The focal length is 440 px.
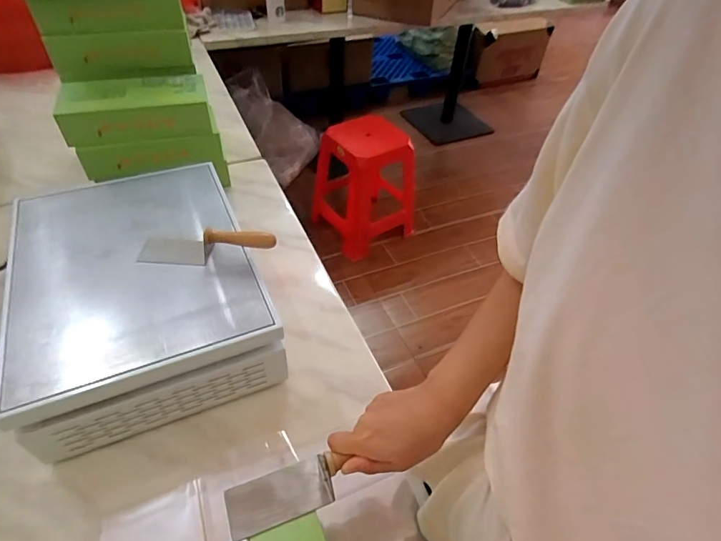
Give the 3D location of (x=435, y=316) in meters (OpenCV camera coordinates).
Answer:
(0.287, 0.177, 1.687)

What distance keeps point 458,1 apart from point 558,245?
216.5cm

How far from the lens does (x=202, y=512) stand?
1.725 ft

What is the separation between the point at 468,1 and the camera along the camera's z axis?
2.066 meters

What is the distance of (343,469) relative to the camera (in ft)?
1.372

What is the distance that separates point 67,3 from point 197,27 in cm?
84.8

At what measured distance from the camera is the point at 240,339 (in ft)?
1.771

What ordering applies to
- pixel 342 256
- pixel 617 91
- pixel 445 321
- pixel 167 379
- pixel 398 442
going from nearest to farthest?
pixel 617 91
pixel 398 442
pixel 167 379
pixel 445 321
pixel 342 256

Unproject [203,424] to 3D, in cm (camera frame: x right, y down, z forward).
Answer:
(-21.6, 21.3, 60.3)

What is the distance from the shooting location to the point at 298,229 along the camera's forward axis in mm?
891

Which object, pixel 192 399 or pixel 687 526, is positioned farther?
pixel 192 399

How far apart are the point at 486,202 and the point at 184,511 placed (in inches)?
78.11

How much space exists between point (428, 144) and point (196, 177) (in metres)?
1.973

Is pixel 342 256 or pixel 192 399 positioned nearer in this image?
pixel 192 399

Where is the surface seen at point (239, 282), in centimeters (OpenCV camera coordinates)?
(-16.4, 1.7, 60.1)

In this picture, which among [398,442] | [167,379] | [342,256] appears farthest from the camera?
[342,256]

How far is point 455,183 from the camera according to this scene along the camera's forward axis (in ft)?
7.522

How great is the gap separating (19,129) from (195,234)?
0.757 metres

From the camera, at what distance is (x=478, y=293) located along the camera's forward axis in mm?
1758

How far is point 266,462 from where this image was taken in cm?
56.3

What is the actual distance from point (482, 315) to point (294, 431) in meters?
0.323

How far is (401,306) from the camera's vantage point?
1.711 m

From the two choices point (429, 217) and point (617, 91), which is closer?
point (617, 91)
